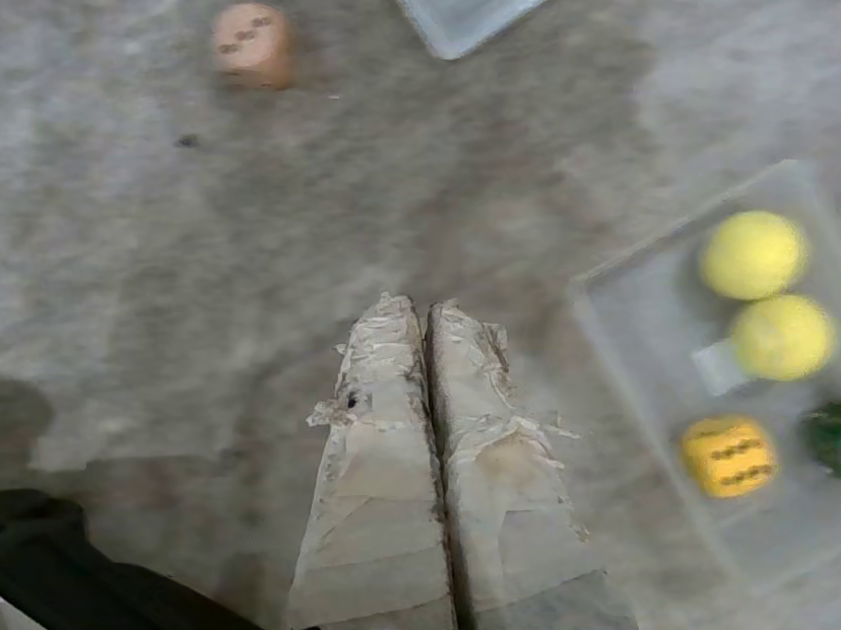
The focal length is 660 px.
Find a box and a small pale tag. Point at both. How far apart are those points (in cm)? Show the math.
Box: pixel (628, 318), depth ~ 53.0 cm
Small pale tag: pixel (717, 365), depth ~ 52.8 cm
Difference across the image ~ 8.2 cm
Depth difference = 53.0 - 52.8 = 0.2 cm
Straight-line distance = sqrt(difference across the image**2 + depth difference**2) = sqrt(8.2**2 + 0.2**2) = 8.2 cm
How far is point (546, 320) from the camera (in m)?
0.534
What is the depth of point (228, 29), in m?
0.485
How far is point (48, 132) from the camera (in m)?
0.548
